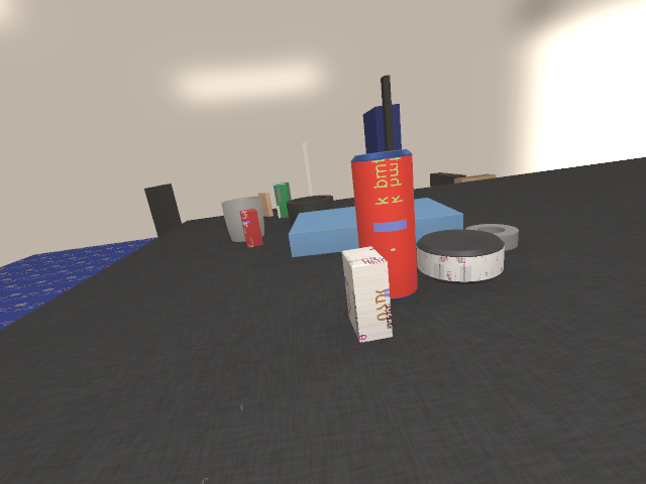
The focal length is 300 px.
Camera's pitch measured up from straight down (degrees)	74
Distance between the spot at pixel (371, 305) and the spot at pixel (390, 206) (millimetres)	85
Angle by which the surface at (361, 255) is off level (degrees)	0
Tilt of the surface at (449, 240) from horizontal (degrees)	0
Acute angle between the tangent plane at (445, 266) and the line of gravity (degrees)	0
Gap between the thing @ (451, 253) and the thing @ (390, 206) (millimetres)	19
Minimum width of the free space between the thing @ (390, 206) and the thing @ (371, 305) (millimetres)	18
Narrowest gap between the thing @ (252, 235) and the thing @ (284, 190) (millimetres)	210
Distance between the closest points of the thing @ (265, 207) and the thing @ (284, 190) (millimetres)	27
